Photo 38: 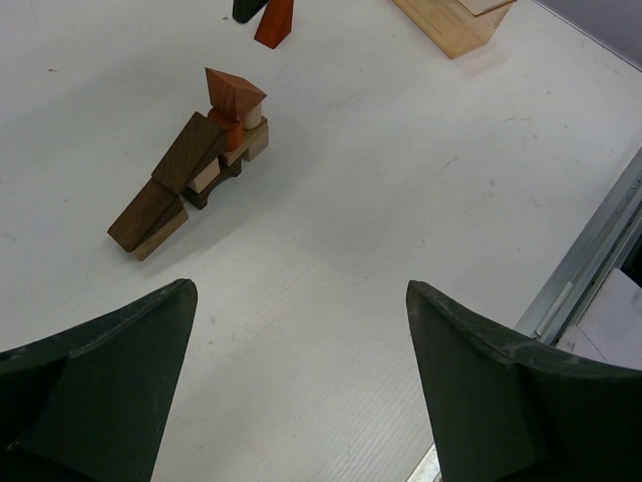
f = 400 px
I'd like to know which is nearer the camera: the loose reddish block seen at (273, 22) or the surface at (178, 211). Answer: surface at (178, 211)
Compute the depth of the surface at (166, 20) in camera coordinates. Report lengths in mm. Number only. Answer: 473
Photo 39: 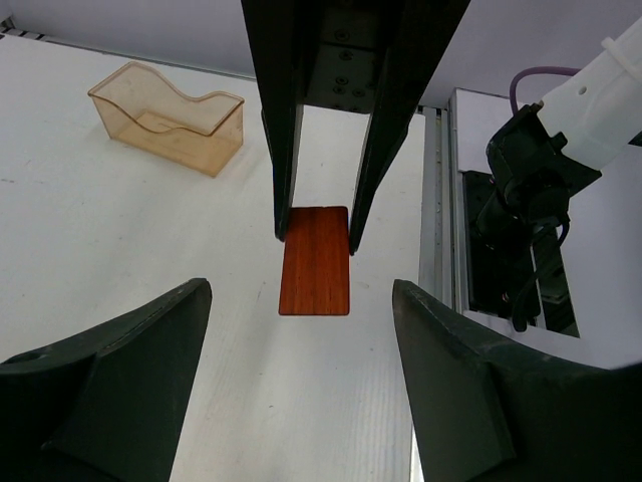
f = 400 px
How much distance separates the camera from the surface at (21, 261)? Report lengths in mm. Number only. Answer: 381
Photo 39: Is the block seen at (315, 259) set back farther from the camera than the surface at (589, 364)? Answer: No.
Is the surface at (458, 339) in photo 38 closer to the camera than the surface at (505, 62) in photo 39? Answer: Yes.
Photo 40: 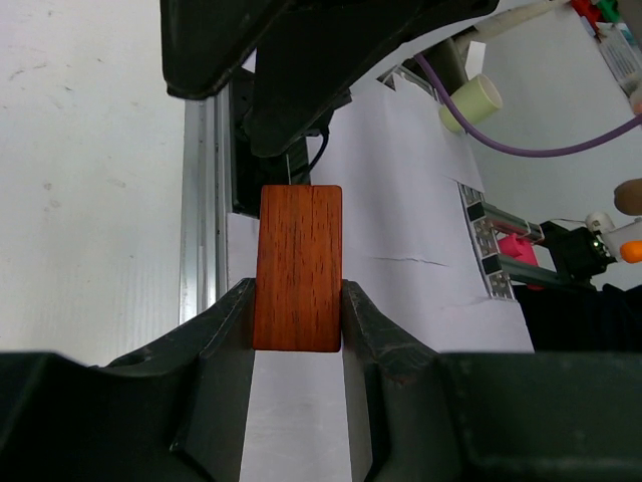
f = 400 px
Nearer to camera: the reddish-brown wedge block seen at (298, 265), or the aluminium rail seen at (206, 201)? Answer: reddish-brown wedge block
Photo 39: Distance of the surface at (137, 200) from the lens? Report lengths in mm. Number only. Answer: 439
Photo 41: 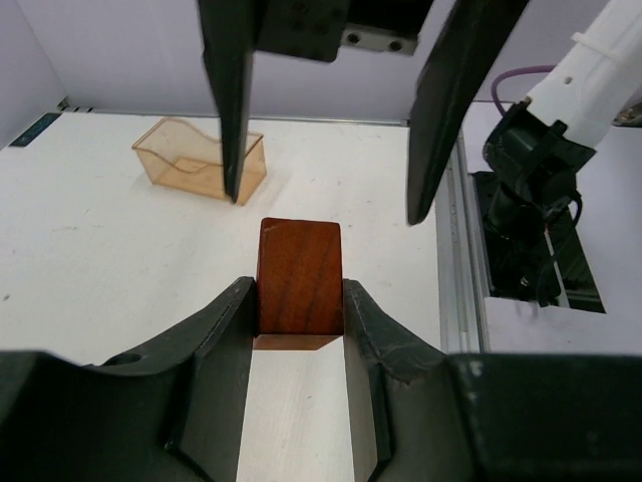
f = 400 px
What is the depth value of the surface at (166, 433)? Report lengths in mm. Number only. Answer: 60
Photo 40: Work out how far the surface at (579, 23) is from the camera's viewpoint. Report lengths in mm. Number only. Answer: 2240
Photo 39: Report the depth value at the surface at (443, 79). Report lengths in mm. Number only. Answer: 615
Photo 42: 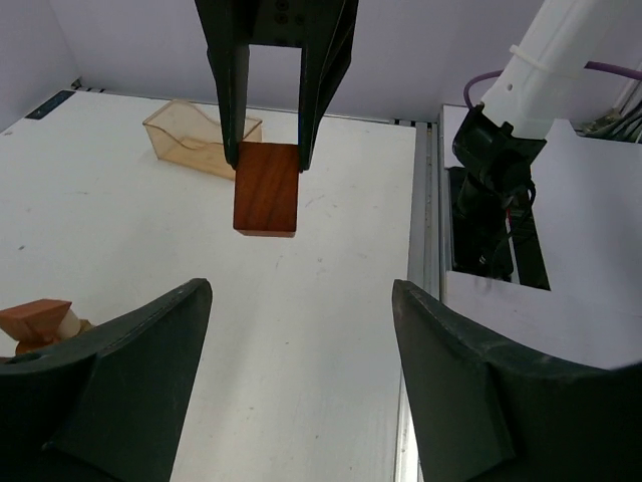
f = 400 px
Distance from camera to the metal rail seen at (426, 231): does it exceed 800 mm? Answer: No.
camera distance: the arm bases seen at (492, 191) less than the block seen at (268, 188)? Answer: No.
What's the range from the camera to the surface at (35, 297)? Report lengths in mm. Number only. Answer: 443
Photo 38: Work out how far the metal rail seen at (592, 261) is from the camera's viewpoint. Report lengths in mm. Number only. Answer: 415
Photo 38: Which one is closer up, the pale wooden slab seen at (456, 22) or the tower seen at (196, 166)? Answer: tower
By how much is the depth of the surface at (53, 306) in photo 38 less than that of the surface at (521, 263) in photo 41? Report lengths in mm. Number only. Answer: 108
